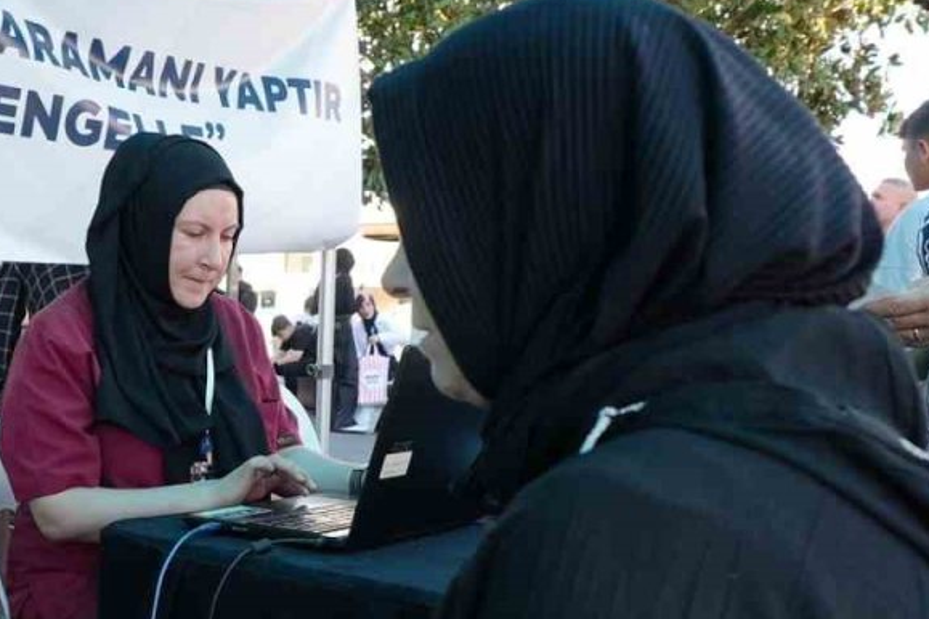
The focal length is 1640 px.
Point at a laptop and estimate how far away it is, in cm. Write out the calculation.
Pixel: (389, 480)
Edge pixels: (239, 533), (482, 419)
Size in the image = √((482 - 239)² + (533 - 419)²) = 268 px
Actual size ≈ 30.5 cm
Depth = focal length · actual size / size in the image = 1640 · 30.5 / 268 = 186.6 cm
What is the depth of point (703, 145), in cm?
99.1
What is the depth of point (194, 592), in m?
1.881
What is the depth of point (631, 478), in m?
0.922
